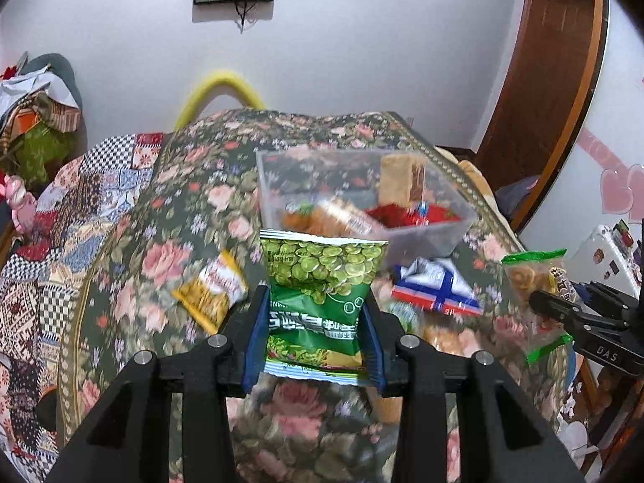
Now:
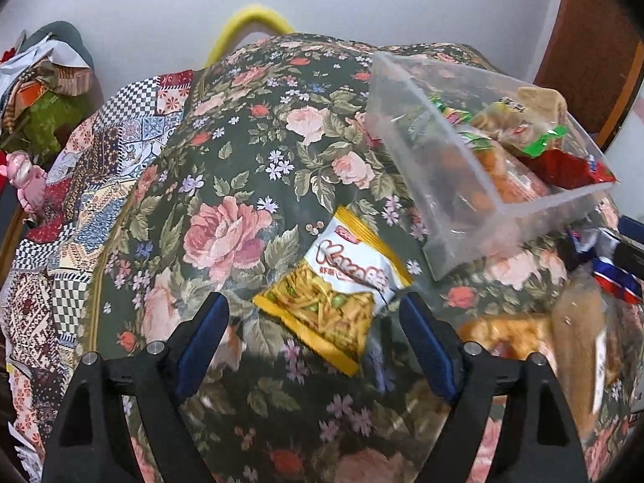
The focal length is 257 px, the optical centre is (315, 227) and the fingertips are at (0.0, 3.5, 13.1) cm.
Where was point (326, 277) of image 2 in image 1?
[208, 284]
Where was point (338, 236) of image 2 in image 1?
[217, 263]
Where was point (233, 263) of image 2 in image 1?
[166, 276]
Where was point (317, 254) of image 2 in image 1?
[205, 272]
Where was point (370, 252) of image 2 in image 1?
[229, 272]
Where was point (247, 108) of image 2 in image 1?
[187, 184]
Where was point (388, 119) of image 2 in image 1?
[264, 196]
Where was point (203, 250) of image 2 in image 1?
[152, 268]
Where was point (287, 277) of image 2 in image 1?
[189, 283]
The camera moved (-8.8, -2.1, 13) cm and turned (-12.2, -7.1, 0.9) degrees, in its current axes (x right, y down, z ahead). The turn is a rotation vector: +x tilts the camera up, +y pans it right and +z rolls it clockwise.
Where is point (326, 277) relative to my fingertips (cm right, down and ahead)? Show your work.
Same point in image 1: (208, 284)
Lens distortion: too large to triangulate
Depth: about 14.1 cm
Right of the camera = (x - centre x) * depth / focal length = (326 - 315) * 14.1 / 257 = 0.6 cm
Down from the camera = (y - centre y) * depth / focal length = (277 - 227) * 14.1 / 257 = 2.7 cm
Offset = (right, down, depth) - fingertips = (0.6, 2.7, 14.1) - (0.0, 3.5, 13.1) = (0.6, -0.8, 1.0) cm
Is that point where the fingertips would close? maybe
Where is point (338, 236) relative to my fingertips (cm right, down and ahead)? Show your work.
Same point in image 1: (217, 263)
Lens distortion: too large to triangulate
Depth: about 14.9 cm
Right of the camera = (x - centre x) * depth / focal length = (338 - 315) * 14.9 / 257 = 1.3 cm
Down from the camera = (y - centre y) * depth / focal length = (236 - 227) * 14.9 / 257 = 0.5 cm
Offset = (right, down, depth) - fingertips = (1.3, 0.5, 14.9) - (0.0, 3.5, 13.1) = (1.3, -3.0, 1.8) cm
Is that point where the fingertips would close? no
